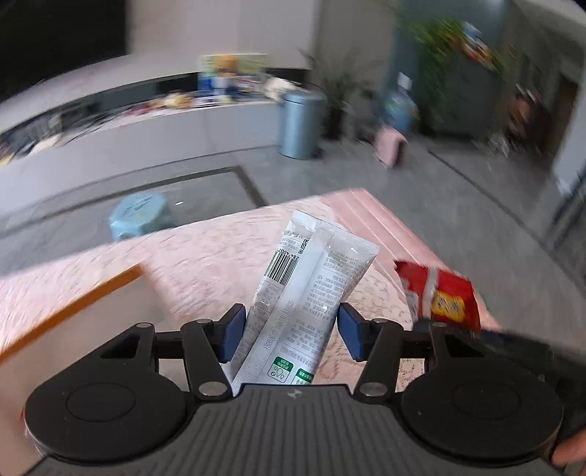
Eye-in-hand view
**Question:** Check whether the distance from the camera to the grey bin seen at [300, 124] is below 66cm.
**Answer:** Nope

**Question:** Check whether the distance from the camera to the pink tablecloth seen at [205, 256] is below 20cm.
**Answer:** Nope

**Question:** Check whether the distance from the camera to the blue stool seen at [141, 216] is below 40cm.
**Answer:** Nope

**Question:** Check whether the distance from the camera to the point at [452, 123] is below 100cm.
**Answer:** Nope

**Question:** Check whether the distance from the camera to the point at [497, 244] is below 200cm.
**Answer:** Yep

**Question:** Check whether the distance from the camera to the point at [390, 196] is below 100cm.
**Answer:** Nope

